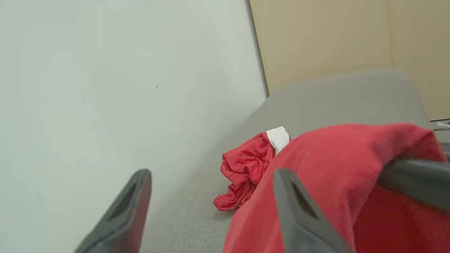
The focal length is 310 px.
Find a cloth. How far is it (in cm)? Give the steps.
Pixel: (246, 160)
Opposite edges: (215, 206), (268, 130)
Span in the image = sqrt((268 - 215)^2 + (206 - 130)^2) = 93 px
Real span: about 15.7 cm
Depth = focal length * real span / span in the image = 310 * 15.7 / 93 = 52.3 cm
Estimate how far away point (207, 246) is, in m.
0.512
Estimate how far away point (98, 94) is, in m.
0.655
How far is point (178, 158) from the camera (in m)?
0.899
